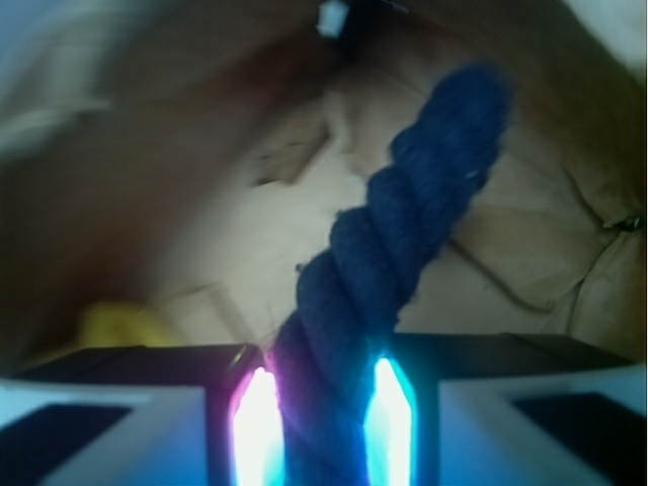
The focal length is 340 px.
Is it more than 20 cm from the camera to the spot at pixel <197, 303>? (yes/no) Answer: no
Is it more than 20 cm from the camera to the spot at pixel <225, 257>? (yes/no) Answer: no
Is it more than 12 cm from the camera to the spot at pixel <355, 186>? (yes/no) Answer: yes
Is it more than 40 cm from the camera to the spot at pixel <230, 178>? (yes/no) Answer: no
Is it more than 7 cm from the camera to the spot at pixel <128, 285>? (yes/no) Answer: yes
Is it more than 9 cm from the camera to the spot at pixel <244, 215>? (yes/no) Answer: yes
